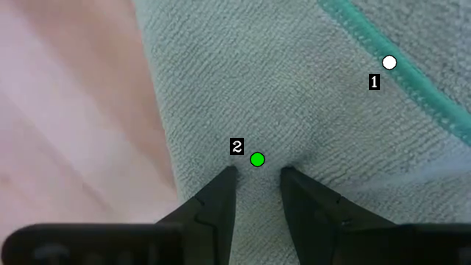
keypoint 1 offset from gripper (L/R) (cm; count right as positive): 4.4
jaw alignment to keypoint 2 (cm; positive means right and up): [-0.1, 0.9]
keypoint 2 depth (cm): 10.4
